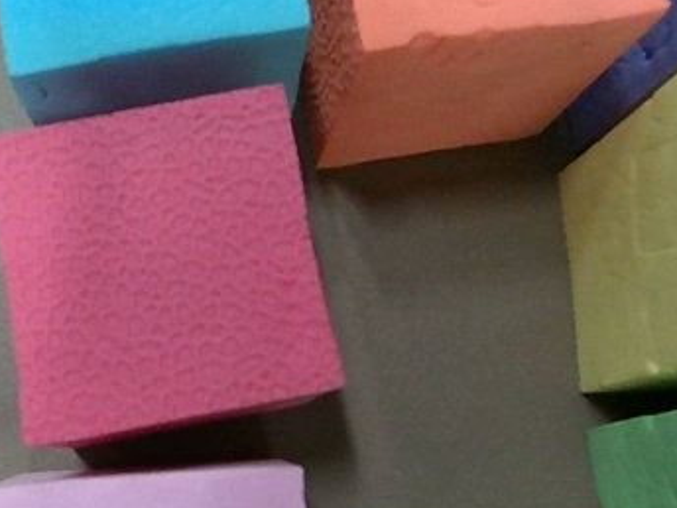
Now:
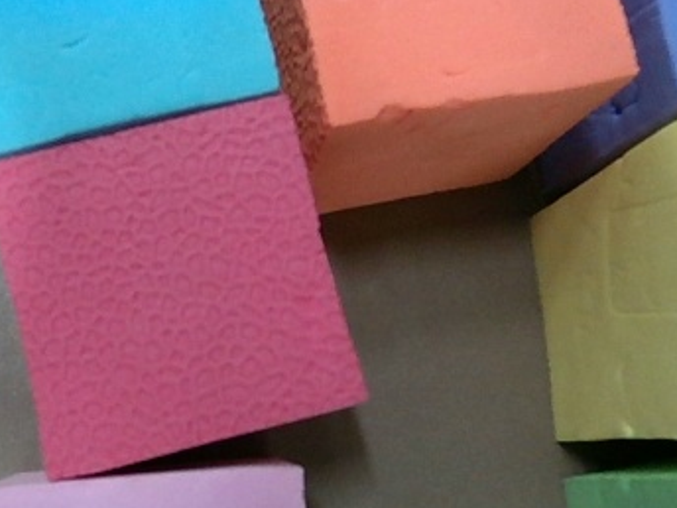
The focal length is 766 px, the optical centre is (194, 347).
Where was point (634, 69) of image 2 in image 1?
[666, 4]
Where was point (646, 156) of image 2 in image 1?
[675, 91]
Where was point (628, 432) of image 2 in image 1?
[653, 369]
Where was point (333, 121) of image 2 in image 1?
[367, 47]
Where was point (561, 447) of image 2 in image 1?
[586, 399]
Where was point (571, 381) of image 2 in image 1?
[597, 328]
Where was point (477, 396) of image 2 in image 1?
[502, 346]
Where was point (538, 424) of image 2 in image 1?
[562, 376]
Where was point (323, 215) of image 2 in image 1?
[353, 166]
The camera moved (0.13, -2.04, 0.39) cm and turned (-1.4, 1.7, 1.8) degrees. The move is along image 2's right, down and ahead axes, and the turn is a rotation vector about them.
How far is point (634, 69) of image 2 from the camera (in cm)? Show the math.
Match in image 1: (666, 4)
Lens distortion: small
Corrected for the turn = (666, 4) rotated by (1.4, -1.7, -1.8) degrees = (629, -27)
Shift in y = -27 − 69 = -96 px
Pixels from centre = -27 − 347 = -374 px
Depth = (focal length × move down − pixels from centre × move ahead) ÷ shift = (766 × (-2.04) − (-374) × 0.39) ÷ (-96) = (-1562.64 − (-145.86)) ÷ (-96) = -1416.78 ÷ (-96) = 14.8 cm
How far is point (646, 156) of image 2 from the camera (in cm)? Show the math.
Match in image 1: (675, 91)
Lens distortion: small
Corrected for the turn = (675, 91) rotated by (1.4, -1.7, -1.8) degrees = (639, 60)
Shift in y = 60 − 156 = -96 px
Pixels from centre = 60 − 347 = -287 px
Depth = (focal length × move down − pixels from centre × move ahead) ÷ shift = (766 × (-2.04) − (-287) × 0.39) ÷ (-96) = (-1562.64 − (-111.93)) ÷ (-96) = -1450.71 ÷ (-96) = 15.1 cm
